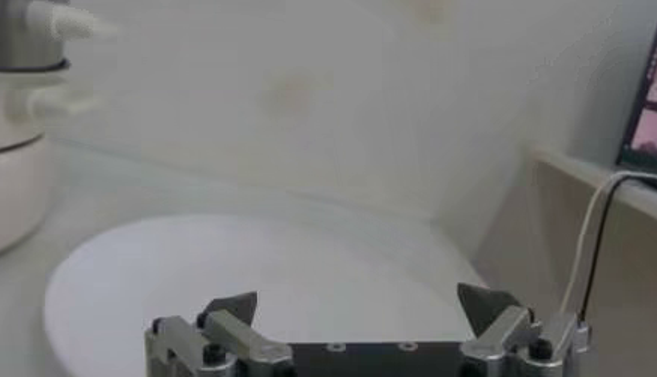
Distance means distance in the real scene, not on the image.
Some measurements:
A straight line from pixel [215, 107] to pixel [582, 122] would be 0.559 metres long.
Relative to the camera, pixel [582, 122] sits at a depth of 0.762 metres.
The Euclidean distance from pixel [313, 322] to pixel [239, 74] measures 0.403 metres.
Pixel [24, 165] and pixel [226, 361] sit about 0.325 metres from each other.
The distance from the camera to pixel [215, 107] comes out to 0.700 metres.
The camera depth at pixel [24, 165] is 0.389 metres.
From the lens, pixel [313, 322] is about 0.412 metres away.
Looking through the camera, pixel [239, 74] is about 0.690 metres away.
